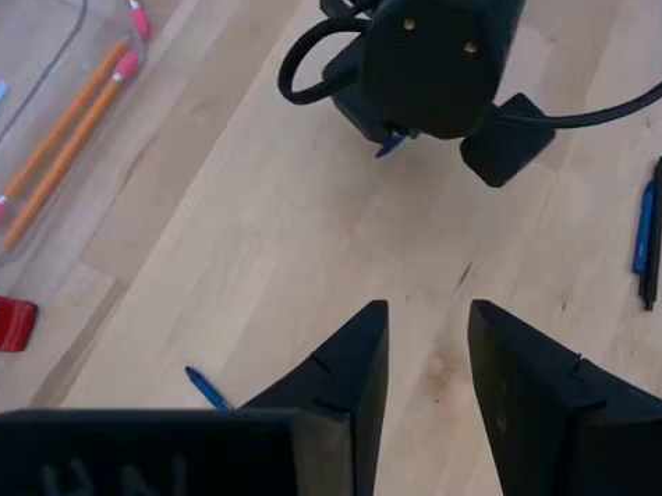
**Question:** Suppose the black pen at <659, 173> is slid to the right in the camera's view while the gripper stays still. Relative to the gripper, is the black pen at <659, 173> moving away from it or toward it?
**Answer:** Away from it

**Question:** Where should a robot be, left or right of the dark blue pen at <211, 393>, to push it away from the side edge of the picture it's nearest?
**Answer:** Left

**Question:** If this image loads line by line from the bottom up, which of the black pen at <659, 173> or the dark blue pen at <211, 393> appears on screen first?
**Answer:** The dark blue pen

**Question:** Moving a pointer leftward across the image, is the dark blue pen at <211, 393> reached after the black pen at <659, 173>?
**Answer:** Yes

